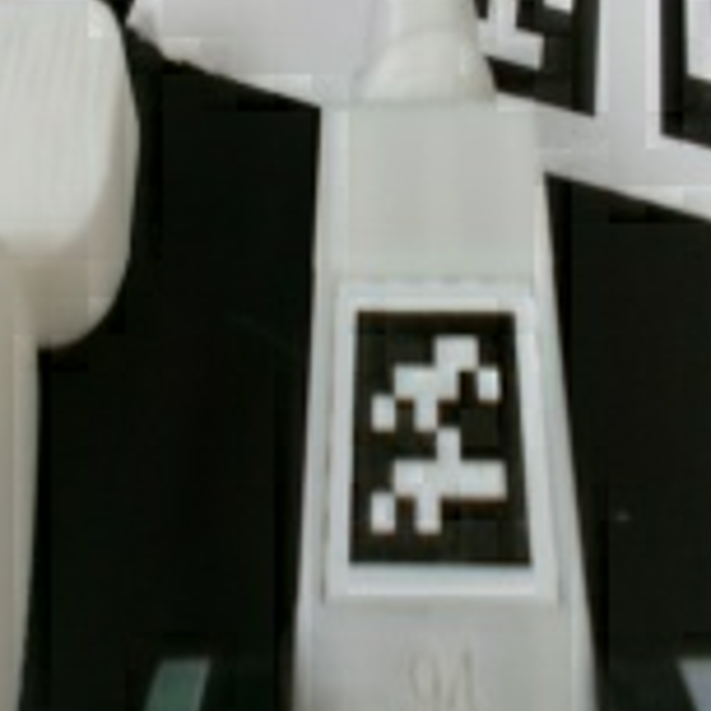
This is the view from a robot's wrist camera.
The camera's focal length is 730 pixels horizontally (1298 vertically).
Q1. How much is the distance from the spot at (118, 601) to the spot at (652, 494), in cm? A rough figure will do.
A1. Approx. 9 cm

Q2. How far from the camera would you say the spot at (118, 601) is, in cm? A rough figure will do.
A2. Approx. 11 cm

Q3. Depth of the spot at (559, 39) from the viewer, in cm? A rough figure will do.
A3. Approx. 16 cm

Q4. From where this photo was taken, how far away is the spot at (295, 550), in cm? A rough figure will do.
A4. Approx. 12 cm

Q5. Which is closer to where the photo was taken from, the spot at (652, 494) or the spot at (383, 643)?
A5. The spot at (383, 643)

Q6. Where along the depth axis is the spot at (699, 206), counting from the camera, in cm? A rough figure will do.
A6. Approx. 14 cm

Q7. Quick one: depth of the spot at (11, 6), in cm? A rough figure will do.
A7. Approx. 12 cm

